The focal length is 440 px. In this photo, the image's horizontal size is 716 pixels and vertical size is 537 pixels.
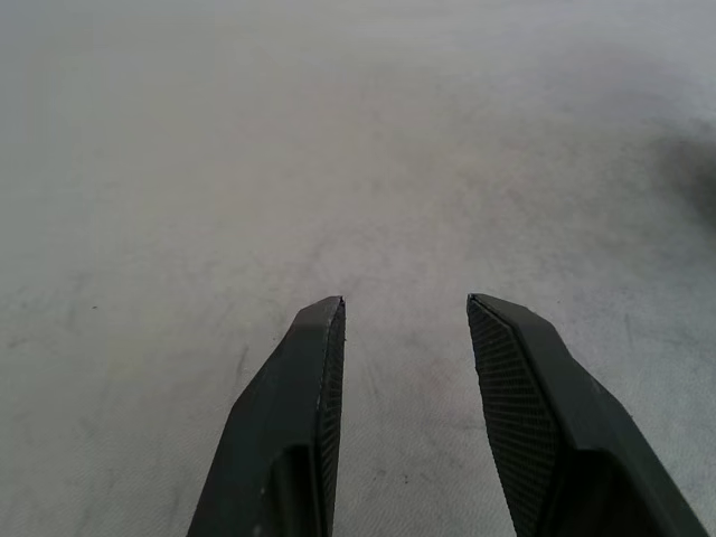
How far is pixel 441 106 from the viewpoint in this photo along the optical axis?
0.215 m

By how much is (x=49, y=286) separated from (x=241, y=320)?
0.205 feet

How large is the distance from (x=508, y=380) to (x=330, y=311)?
40mm

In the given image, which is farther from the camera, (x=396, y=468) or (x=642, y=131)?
(x=642, y=131)

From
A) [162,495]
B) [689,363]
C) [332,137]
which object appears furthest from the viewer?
[332,137]

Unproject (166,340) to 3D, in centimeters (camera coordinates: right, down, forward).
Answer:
(-5.6, 2.1, 12.9)

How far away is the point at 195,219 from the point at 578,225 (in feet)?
0.473

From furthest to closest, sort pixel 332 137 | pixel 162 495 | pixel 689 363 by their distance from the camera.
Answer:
1. pixel 332 137
2. pixel 689 363
3. pixel 162 495

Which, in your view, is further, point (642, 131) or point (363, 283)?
point (642, 131)

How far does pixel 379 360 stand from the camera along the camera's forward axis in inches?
5.05

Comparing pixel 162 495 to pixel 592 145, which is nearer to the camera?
pixel 162 495

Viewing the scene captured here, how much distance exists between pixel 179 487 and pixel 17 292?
8.4 centimetres

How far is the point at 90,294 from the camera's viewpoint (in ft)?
0.449

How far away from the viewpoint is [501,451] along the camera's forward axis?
0.089 m

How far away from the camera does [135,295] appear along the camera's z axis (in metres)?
0.137

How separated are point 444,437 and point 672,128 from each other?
0.199 meters

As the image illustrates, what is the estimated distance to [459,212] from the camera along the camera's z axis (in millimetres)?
170

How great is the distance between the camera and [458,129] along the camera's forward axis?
0.671 feet

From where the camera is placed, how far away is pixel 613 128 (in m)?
0.213

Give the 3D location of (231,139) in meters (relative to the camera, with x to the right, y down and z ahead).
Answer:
(-0.053, -0.055, 0.187)

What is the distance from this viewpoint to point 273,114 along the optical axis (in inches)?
7.88

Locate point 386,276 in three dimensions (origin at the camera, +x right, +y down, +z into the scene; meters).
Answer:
(0.010, 0.002, 0.148)

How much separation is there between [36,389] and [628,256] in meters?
0.194
